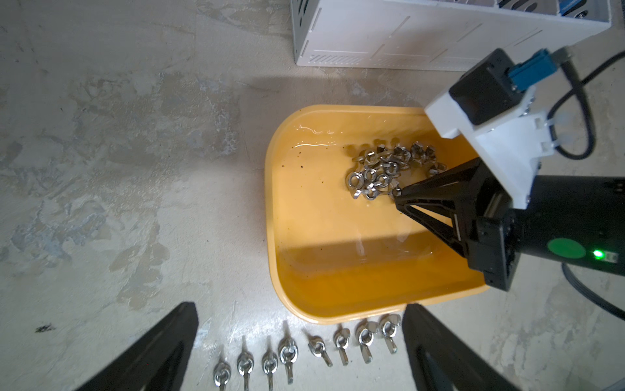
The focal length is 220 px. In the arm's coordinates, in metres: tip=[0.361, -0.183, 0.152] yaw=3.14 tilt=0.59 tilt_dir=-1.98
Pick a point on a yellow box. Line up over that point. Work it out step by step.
Yellow box: pixel (356, 262)
Spot straight below the gripper: (278, 269)
Gap right in the image ≈ 0.099 m
Gap up in the image ≈ -0.016 m, after correcting for the viewing angle (in raw pixels, the point is above the landing spot)
Image right, in the arm's axes = (cos(yaw), sin(yaw)) = (cos(3.14), sin(3.14)) = (-1.000, 0.002)
Image up, in the arm's axes = (-sin(yaw), cos(yaw)) = (-0.002, -1.000)
Move = gap right · image right + gap up · image up = 0.099 · (-1.000, 0.002) + (-0.016) · (-0.002, -1.000) = (-0.099, 0.016) m
Goal = tip + move = (0.361, -0.183) + (-0.099, 0.016) = (0.262, -0.167) m
Distance to move = √((-0.099)² + 0.016²) = 0.100 m
Lined up before the move (within 0.02 m)? 0.100 ≥ 0.02, so no
